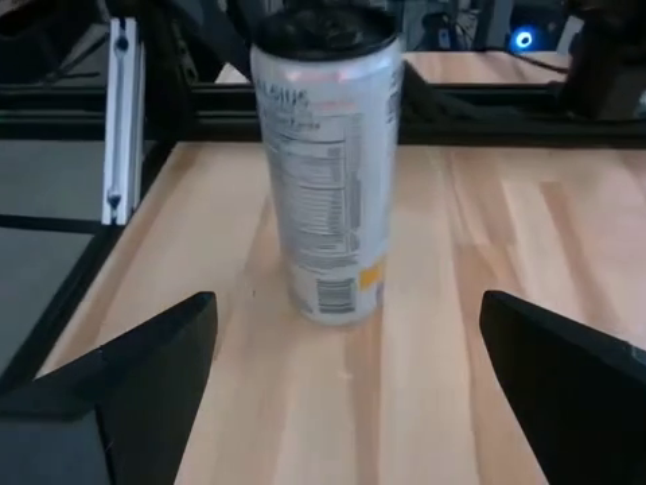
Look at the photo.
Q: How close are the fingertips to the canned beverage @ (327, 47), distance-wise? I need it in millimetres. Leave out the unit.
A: 94
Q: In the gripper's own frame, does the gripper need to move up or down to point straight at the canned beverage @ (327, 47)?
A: up
